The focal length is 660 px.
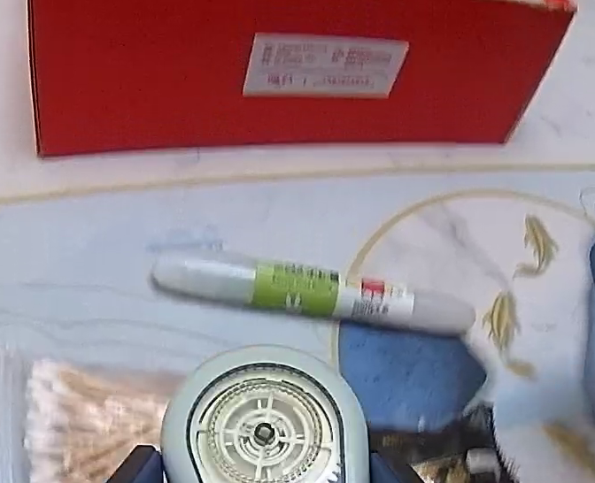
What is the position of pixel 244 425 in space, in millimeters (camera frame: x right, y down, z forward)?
(-12, 42, 149)

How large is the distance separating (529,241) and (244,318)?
17.5 cm

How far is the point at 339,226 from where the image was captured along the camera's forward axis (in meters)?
0.33

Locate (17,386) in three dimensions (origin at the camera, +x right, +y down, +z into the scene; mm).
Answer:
(-110, 55, 239)

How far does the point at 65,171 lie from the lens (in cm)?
32.0

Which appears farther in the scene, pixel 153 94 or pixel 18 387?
pixel 153 94

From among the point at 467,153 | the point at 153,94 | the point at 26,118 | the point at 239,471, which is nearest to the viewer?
the point at 239,471

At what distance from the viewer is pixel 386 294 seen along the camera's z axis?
0.29 metres

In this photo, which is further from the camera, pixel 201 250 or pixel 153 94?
pixel 153 94

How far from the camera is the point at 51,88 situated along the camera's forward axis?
0.29m

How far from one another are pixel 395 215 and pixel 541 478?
154 mm

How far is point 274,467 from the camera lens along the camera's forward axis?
14.3 centimetres

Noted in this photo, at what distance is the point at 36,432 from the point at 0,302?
0.09 metres

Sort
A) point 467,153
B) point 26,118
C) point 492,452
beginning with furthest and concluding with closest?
point 467,153 → point 26,118 → point 492,452

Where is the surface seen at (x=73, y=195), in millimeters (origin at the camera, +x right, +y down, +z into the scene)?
(-109, -23, 309)

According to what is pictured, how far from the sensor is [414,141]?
0.39 m

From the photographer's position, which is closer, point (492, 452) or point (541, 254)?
point (492, 452)

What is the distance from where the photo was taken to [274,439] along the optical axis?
0.15 m

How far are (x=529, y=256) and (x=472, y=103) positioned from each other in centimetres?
9.5

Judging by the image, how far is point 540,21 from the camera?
32.9 centimetres

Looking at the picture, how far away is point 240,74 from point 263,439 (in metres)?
0.21

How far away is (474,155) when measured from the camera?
39.9 centimetres

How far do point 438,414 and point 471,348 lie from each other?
0.04m
